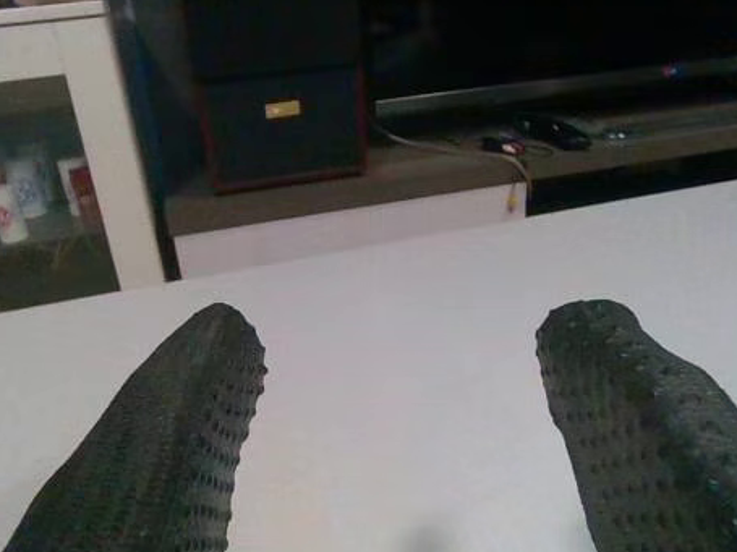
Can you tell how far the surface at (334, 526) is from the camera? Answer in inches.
9.7 inches
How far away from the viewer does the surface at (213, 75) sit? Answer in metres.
0.909 metres
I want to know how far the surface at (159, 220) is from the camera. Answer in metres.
0.964 metres
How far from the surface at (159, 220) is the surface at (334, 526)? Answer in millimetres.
795 millimetres
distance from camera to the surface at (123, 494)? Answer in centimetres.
6.2 centimetres
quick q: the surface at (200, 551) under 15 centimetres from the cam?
yes
